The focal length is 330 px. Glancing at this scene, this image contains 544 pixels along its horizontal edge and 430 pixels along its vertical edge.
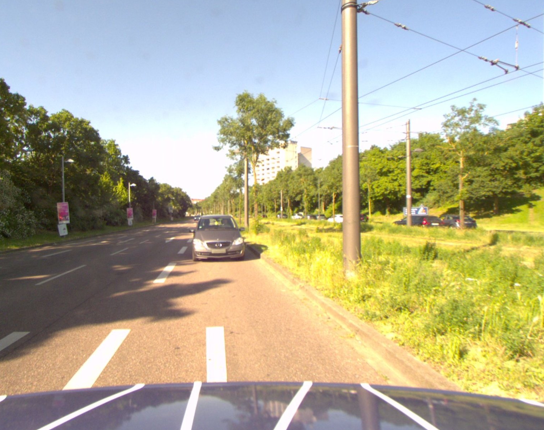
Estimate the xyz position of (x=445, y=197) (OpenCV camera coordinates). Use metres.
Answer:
(18.47, -1.98, 42.37)

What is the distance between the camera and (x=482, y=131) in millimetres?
23382

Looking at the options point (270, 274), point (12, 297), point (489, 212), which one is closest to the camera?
point (12, 297)

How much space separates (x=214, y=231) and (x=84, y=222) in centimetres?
2485

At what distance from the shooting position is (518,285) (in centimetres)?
635

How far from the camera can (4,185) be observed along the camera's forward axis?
65.5 ft

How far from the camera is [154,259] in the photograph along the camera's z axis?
472 inches

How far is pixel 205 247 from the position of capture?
10292mm

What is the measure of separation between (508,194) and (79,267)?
40664mm

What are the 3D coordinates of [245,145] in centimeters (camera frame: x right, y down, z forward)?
(-192, -435, 2053)

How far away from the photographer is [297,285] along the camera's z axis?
23.5ft

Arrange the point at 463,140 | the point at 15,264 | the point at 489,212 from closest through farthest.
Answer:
the point at 15,264
the point at 463,140
the point at 489,212

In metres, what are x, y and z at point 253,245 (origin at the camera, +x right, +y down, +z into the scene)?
(-1.08, 1.45, 15.57)

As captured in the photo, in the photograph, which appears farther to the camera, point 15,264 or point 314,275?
point 15,264

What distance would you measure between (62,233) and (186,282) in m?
19.4

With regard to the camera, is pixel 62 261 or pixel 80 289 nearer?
pixel 80 289

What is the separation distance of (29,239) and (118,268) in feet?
47.9

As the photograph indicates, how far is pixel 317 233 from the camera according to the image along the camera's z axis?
79.0ft

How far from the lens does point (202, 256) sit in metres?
10.3

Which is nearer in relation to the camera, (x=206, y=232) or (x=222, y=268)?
(x=222, y=268)

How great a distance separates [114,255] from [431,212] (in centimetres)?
4517

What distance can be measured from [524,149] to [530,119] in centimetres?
1013

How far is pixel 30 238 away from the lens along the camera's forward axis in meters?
19.4
